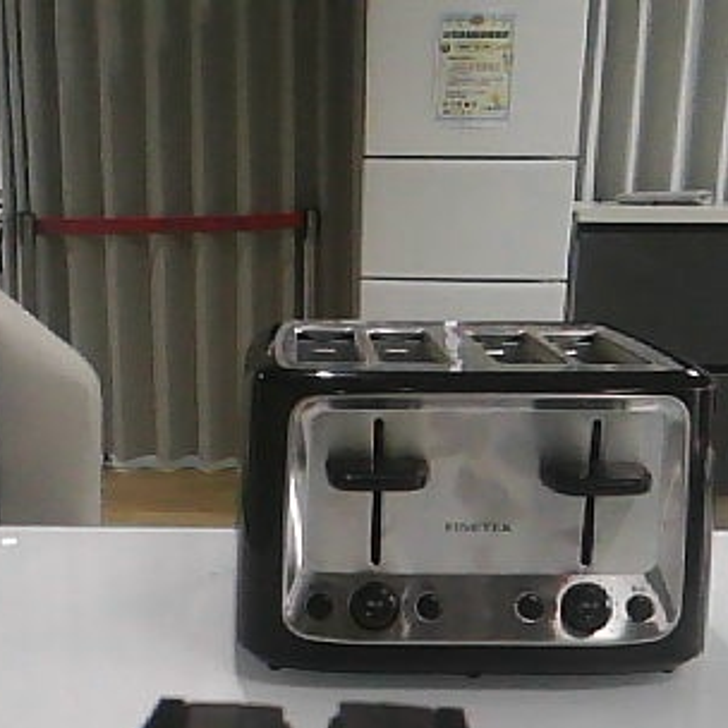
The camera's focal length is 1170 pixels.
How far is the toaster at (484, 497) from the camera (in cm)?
62.6
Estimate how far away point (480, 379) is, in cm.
61.8
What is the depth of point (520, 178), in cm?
318.1
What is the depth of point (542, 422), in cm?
61.9
